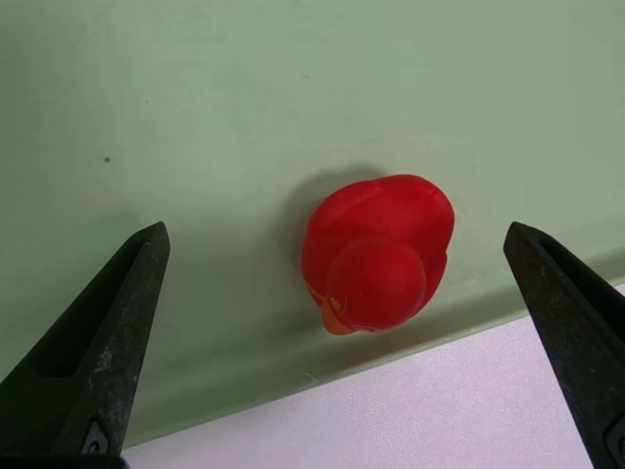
width across the red toy @ x=379, y=227 (cm): 5
the red toy @ x=379, y=227 depth (cm): 13
